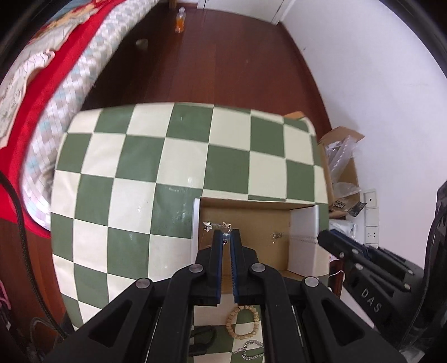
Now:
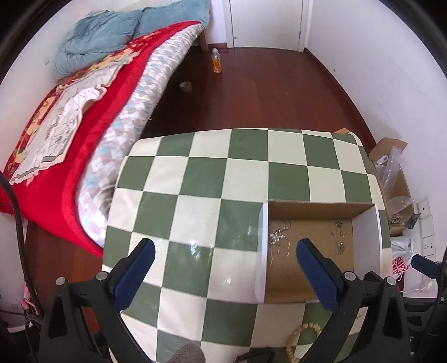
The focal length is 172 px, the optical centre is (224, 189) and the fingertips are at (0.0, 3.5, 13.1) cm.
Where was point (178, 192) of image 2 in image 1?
[114, 174]
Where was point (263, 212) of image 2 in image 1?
[194, 205]
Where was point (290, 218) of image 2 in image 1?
[225, 207]
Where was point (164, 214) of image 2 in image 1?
[101, 199]
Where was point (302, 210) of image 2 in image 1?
[236, 204]
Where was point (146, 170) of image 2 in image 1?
[83, 149]
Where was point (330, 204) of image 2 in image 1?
[267, 202]
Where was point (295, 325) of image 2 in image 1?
[232, 306]
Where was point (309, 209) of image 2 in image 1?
[244, 204]
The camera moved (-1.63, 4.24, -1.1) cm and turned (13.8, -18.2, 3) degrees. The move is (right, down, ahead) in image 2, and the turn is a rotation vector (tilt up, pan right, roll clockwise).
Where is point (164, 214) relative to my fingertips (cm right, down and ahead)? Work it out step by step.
Match in image 1: (101, 199)
Lens distortion: large, but it has little effect on this depth
Corrected for the turn = (101, 199) rotated by (-13.8, 18.2, -3) degrees = (169, 242)
Shift in y = 242 - 214 = 28 px
Pixels from centre = 242 - 189 = 53 px
Depth = (focal length · move down - pixels from centre · move ahead) / shift = (172 · 4.24 - 53 · (-1.1)) / 28 = (729.28 - (-58.3)) / 28 = 787.58 / 28 = 28.1 cm
Right of the camera ≈ -10.4 cm
Down from the camera ≈ 4.4 cm
Offset = (right, down, depth) - fingertips = (-10.4, 4.4, 28.1) - (0.0, 3.5, 13.1) = (-10.4, 0.9, 15.0) cm
Between the fingers? no
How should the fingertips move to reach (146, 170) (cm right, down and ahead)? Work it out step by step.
Match in image 1: (83, 149)
Lens distortion: too large to triangulate
Depth by eye ≈ 32.2 cm
Right of the camera ≈ -16.0 cm
Down from the camera ≈ -3.9 cm
Offset = (right, down, depth) - fingertips = (-16.0, -3.9, 32.2) - (0.0, 3.5, 13.1) = (-16.0, -7.4, 19.1) cm
Between the fingers? no
